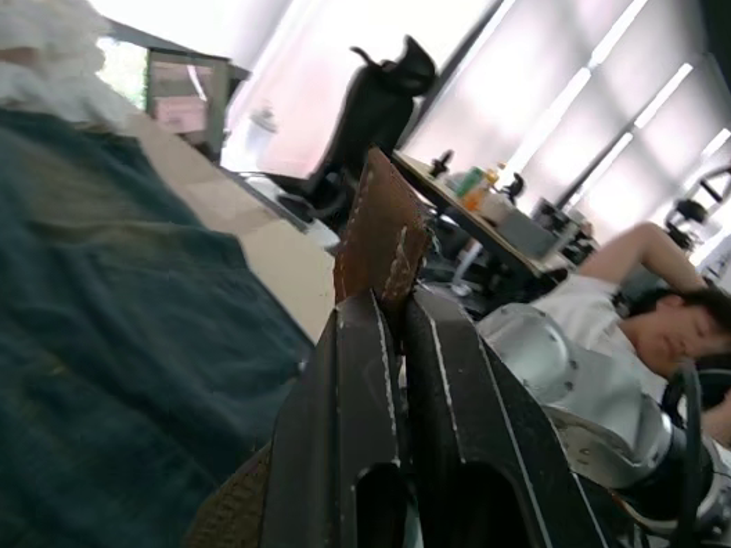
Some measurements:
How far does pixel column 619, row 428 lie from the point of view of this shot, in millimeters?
293 mm
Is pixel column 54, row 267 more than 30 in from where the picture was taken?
nope
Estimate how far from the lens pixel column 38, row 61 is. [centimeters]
50.8 cm
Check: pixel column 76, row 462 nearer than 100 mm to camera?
nope
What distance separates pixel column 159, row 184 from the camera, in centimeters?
56.1 cm
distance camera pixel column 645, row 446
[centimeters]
28.8 cm
